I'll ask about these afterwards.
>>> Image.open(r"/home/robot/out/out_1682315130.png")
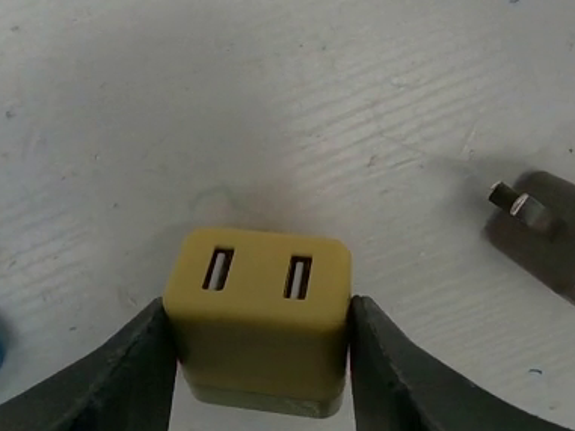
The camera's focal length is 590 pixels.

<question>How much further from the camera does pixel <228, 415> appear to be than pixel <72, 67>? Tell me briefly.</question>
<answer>4.0 cm.</answer>
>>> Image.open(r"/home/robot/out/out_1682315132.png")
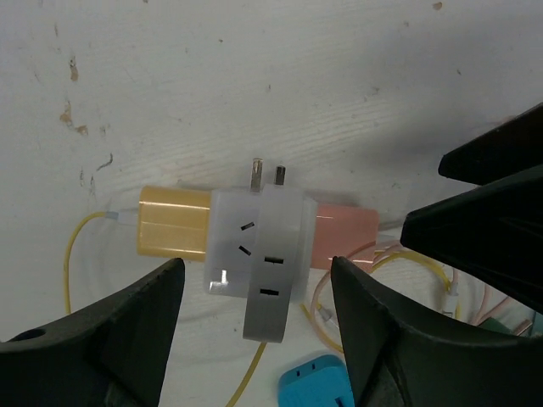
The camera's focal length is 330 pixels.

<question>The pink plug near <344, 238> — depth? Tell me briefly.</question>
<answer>Close to 20.5 cm.</answer>
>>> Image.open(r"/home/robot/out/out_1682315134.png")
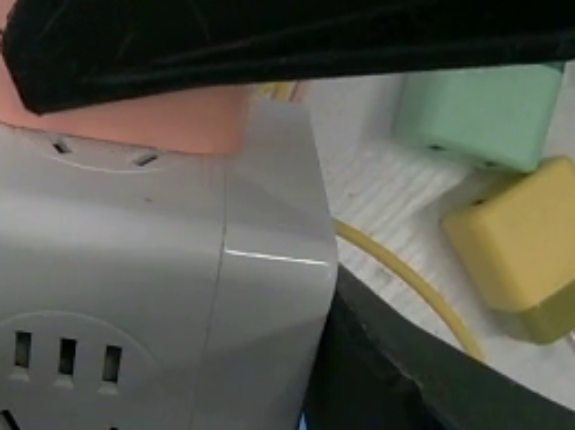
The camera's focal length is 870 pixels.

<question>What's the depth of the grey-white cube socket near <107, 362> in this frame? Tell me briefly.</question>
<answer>12.1 cm.</answer>
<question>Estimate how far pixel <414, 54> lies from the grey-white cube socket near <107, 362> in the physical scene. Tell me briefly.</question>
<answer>About 6.0 cm.</answer>
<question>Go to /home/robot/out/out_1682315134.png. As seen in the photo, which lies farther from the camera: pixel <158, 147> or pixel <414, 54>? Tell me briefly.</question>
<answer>It would be pixel <158, 147>.</answer>
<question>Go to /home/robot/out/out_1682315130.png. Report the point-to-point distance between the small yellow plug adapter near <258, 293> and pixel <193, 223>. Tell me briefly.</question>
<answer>About 3.9 cm, straight-line.</answer>
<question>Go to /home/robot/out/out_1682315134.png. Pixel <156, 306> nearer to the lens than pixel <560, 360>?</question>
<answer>Yep.</answer>
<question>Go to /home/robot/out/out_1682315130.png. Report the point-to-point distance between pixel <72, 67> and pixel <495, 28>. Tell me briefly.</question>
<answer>11.1 cm</answer>
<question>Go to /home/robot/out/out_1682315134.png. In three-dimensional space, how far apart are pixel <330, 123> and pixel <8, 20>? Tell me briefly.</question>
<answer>They're about 17.4 cm apart.</answer>
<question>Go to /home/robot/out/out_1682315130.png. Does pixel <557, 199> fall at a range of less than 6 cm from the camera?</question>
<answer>Nope.</answer>
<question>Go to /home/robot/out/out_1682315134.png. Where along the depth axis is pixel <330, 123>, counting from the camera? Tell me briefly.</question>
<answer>28.0 cm.</answer>
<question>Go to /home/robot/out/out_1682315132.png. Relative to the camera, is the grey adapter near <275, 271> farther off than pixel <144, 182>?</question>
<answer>Nope.</answer>
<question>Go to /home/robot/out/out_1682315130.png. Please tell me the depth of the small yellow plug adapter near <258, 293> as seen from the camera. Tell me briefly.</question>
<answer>It's roughly 13.0 cm from the lens.</answer>
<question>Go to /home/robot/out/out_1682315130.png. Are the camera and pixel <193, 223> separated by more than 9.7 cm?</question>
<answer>Yep.</answer>
